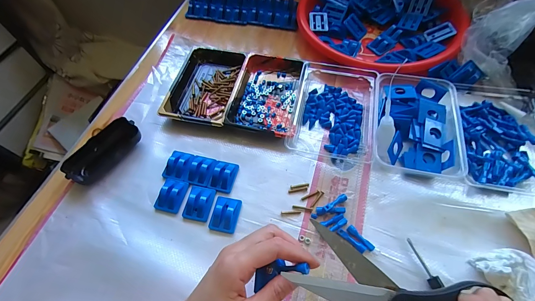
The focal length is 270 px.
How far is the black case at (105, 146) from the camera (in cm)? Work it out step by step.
Endpoints: (68, 179), (133, 121)
Actual size ≈ 12.8 cm
Apparent size = √((133 - 68)² + (179 - 121)²) = 87 px
Distance from the camera = focal length · actual size / apparent size = 270 · 12.8 / 87 = 39.7 cm
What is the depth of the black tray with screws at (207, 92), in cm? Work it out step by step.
Endpoints: (215, 49), (190, 122)
Actual size ≈ 13.2 cm
Apparent size = √((215 - 190)² + (122 - 49)²) = 77 px
Distance from the camera = focal length · actual size / apparent size = 270 · 13.2 / 77 = 46.3 cm
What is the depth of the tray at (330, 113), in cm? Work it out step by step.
Endpoints: (329, 64), (315, 160)
Actual size ≈ 14.9 cm
Apparent size = √((329 - 315)² + (160 - 64)²) = 97 px
Distance from the camera = focal length · actual size / apparent size = 270 · 14.9 / 97 = 41.5 cm
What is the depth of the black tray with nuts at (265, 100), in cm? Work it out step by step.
Endpoints: (273, 56), (258, 130)
Actual size ≈ 12.3 cm
Apparent size = √((273 - 258)² + (130 - 56)²) = 76 px
Distance from the camera = focal length · actual size / apparent size = 270 · 12.3 / 76 = 43.7 cm
